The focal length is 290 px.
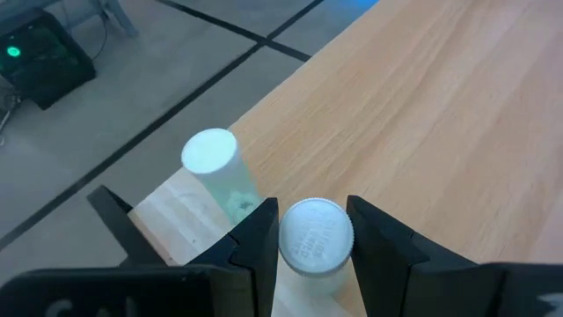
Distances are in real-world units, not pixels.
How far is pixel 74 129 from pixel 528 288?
224.4 centimetres

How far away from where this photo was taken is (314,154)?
7.61 inches

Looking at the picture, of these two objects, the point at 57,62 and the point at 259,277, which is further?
the point at 57,62

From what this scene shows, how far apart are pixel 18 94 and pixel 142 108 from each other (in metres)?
1.102

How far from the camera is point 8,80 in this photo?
181.7 cm

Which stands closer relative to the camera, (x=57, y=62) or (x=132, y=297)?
(x=132, y=297)

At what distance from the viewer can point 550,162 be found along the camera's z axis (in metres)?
0.160

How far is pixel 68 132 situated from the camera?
180.0cm

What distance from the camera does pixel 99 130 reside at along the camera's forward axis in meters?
1.747

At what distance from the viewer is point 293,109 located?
0.222 metres

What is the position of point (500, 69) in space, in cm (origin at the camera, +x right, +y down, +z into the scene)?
(15.9, -6.8, 20.7)

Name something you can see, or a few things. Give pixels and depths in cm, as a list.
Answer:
- small bottle (314, 237): 9.1 cm

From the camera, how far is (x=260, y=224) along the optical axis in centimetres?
8.1

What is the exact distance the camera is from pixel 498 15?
0.243 meters

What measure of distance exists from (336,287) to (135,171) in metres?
1.580

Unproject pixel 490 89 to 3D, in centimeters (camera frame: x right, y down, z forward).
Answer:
(14.4, -5.0, 19.8)

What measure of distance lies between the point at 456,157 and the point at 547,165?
0.046 meters

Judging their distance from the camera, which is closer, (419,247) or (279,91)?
(419,247)
